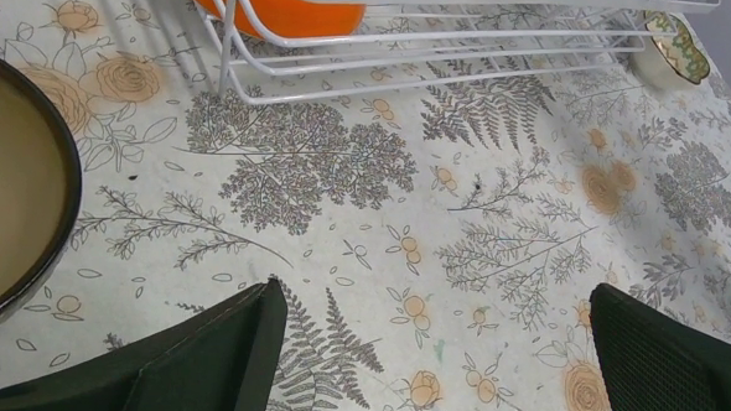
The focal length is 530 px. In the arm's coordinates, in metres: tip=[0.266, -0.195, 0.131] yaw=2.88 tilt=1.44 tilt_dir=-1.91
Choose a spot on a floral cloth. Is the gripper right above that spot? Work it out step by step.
Floral cloth: pixel (508, 230)
Spot straight below the gripper: (294, 384)
Error right in the picture ≈ 0.128 m
Error up in the picture ≈ 0.118 m
Picture right, in the arm's axes = (cos(yaw), sin(yaw)) = (cos(2.88), sin(2.88)) = (-0.966, 0.259)
Picture up, in the arm's axes = (-sin(yaw), cos(yaw)) = (-0.259, -0.966)
Move = error right × picture right + error up × picture up = 0.128 × (-0.966, 0.259) + 0.118 × (-0.259, -0.966) = (-0.154, -0.081) m
New position = tip + move = (0.266, -0.195) + (-0.154, -0.081) = (0.112, -0.276) m
Length of the move = √((-0.154)² + (-0.081)²) = 0.174 m
Lined up (within 0.02 m)? 0.174 ≥ 0.02, so no
